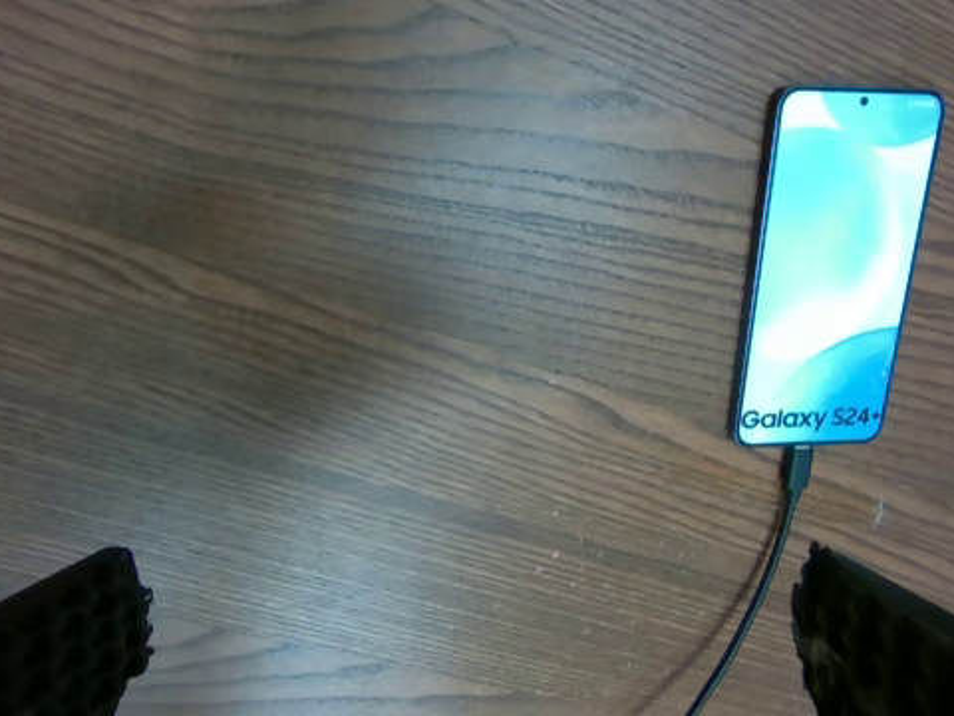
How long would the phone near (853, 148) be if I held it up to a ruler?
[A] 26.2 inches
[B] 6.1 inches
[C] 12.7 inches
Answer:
B
